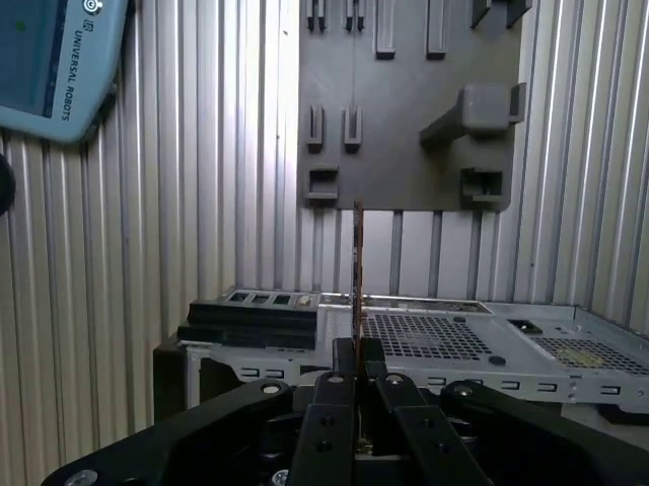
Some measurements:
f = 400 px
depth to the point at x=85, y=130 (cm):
37
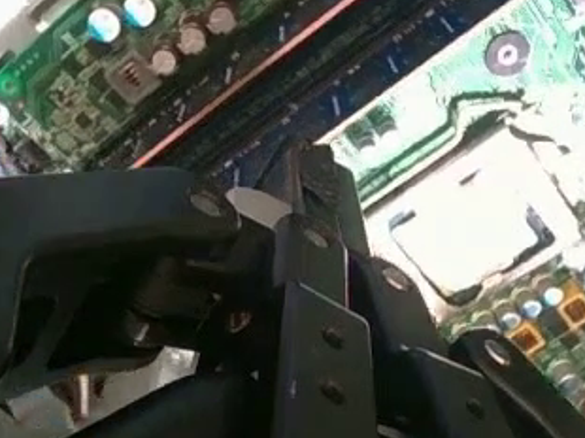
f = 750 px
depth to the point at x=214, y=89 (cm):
17
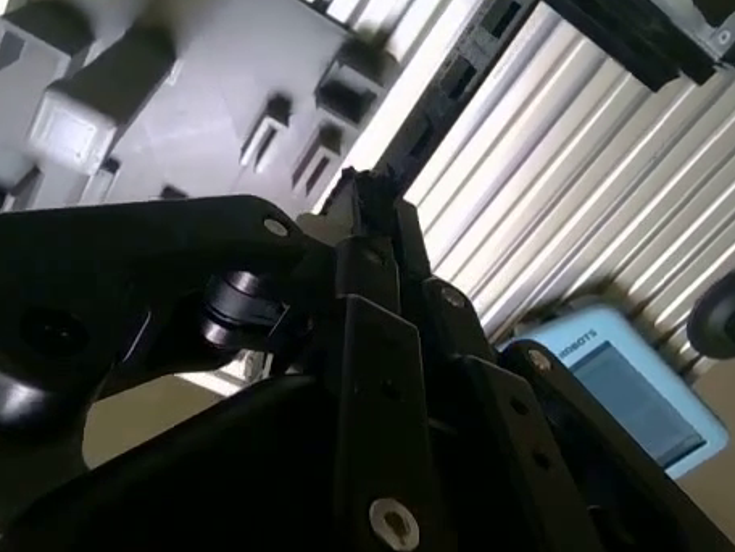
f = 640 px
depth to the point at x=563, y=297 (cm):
48
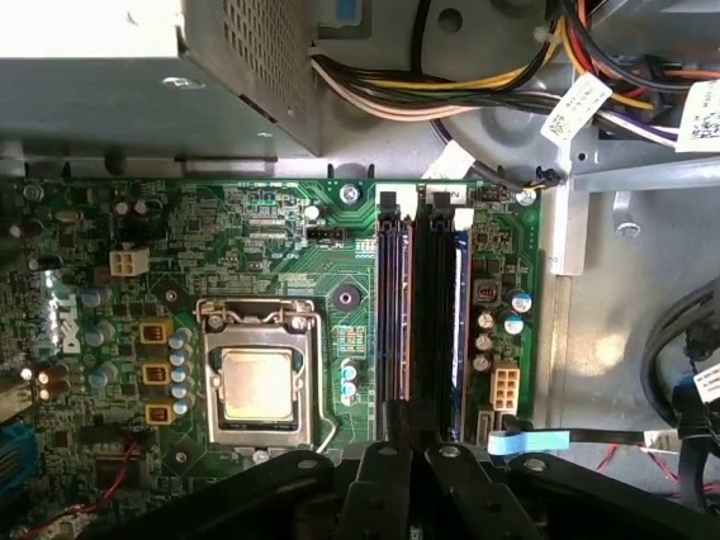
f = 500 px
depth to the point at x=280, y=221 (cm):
21
